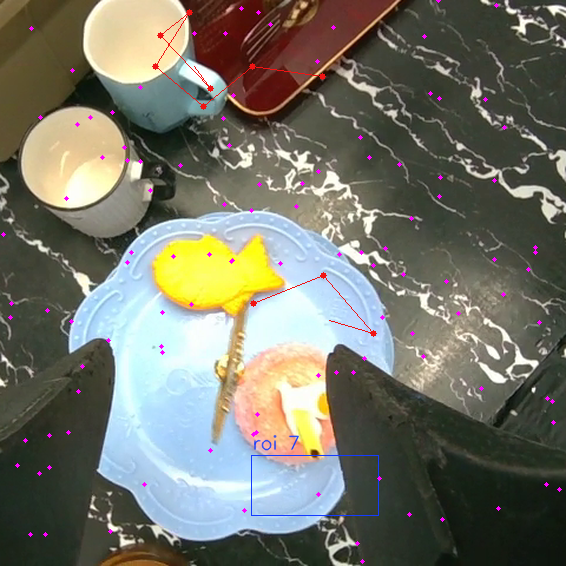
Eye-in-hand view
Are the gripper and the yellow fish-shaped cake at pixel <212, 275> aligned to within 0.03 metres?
no
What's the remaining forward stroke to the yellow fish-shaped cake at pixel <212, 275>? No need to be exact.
About 0.08 metres along the axis.
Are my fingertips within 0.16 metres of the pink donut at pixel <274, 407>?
yes
